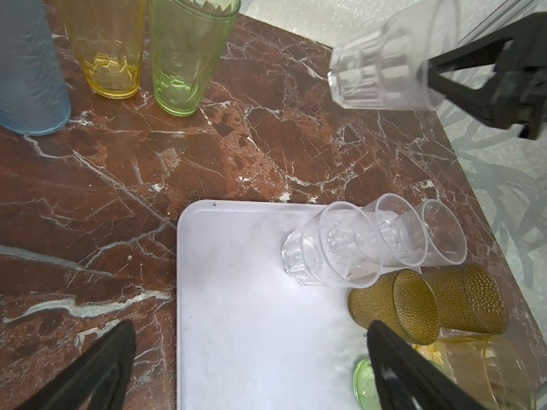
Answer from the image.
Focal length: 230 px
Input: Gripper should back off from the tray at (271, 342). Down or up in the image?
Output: Up.
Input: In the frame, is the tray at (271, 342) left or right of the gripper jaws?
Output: Right.
